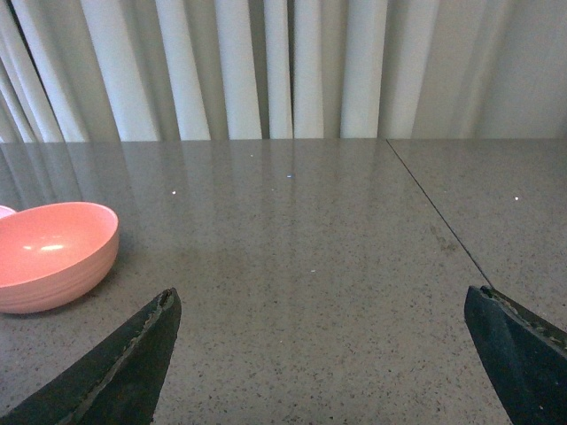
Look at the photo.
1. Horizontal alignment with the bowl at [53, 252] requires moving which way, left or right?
Left.
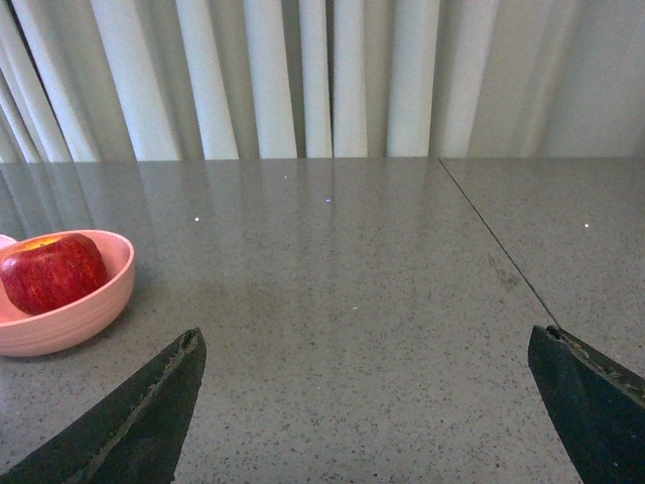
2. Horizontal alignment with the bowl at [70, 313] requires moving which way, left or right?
Left.
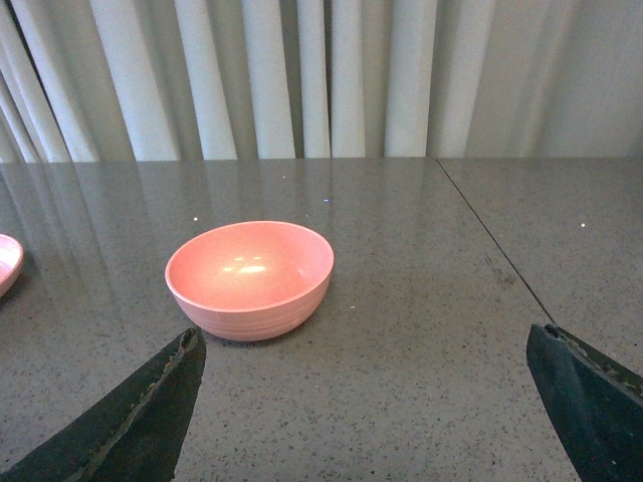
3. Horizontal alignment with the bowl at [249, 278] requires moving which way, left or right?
Left.
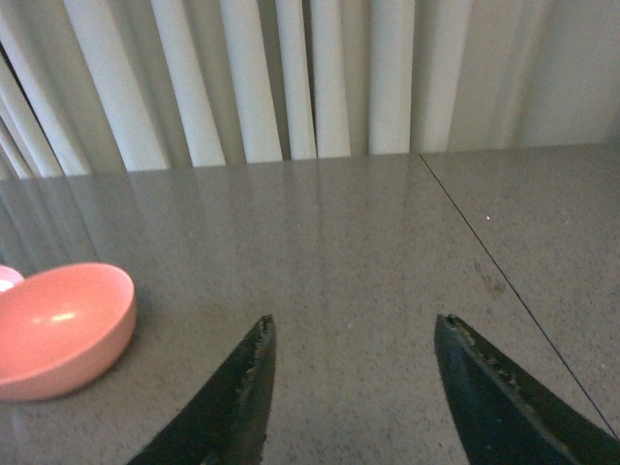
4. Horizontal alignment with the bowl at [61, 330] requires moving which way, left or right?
Left.
